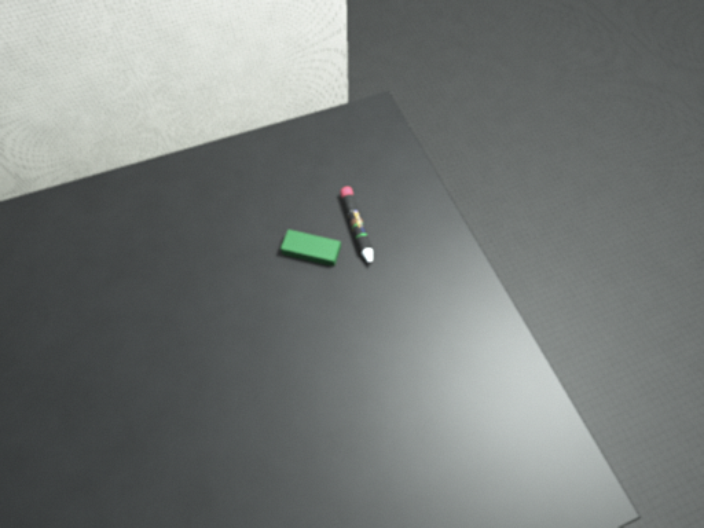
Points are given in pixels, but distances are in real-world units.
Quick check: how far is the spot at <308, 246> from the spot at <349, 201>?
10.2 centimeters
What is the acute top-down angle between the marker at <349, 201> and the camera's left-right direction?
74°
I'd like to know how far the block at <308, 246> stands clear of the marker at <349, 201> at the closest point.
2.5 centimeters
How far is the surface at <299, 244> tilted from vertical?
89°
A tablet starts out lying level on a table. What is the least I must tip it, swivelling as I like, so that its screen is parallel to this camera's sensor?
28°
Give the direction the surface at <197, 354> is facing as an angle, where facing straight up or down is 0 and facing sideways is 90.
0°
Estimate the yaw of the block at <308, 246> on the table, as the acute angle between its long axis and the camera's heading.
74°
